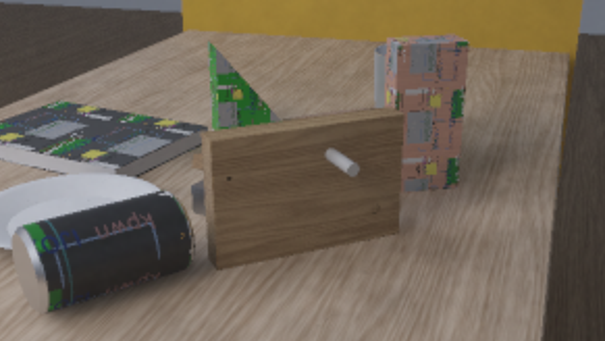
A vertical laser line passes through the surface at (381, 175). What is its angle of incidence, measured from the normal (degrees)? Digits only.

90

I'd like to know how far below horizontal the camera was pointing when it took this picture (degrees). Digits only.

21

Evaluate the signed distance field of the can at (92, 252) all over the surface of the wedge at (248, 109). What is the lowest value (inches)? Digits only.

12

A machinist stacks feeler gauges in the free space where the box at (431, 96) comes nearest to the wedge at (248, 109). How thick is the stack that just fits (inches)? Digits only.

7

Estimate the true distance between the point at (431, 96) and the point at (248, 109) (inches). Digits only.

10

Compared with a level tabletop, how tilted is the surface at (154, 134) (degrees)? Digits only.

0

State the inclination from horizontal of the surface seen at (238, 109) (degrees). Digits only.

90

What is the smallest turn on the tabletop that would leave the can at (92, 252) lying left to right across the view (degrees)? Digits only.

36

